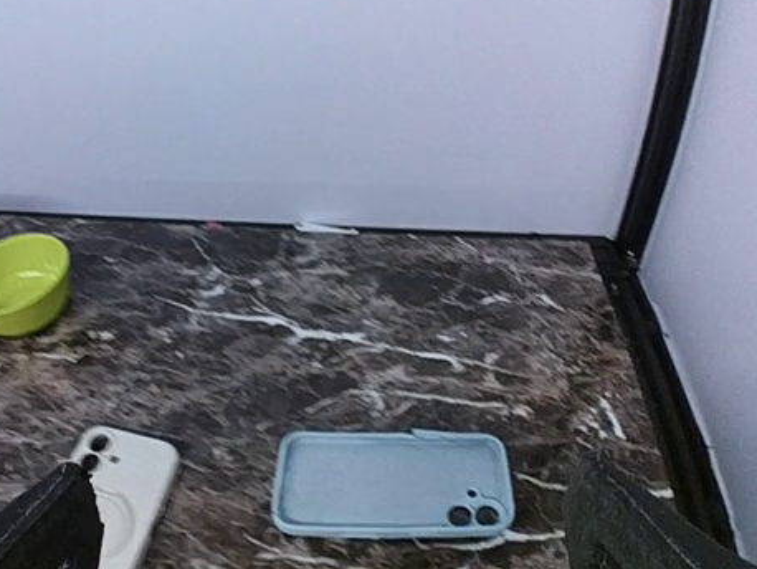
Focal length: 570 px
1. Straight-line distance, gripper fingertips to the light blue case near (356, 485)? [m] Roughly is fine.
~0.27m.
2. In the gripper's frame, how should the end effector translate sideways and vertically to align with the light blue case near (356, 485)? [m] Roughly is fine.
Right 0.01m; down 0.22m.
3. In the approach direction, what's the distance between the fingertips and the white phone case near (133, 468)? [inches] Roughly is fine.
~7in.
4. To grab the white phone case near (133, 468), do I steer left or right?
Left.
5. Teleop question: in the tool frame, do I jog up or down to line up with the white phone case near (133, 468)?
Down.
